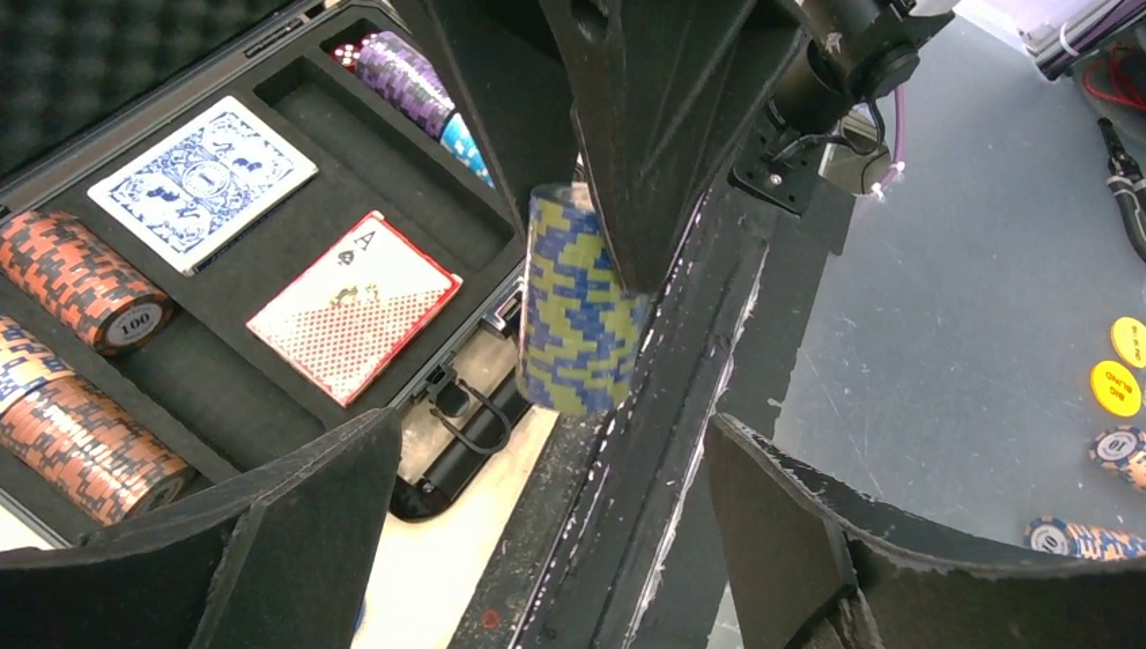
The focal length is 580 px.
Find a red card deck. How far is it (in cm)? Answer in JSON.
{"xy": [356, 307], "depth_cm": 30.8}
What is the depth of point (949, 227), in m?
0.520
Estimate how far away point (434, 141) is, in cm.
35.9
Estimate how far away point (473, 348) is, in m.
0.372
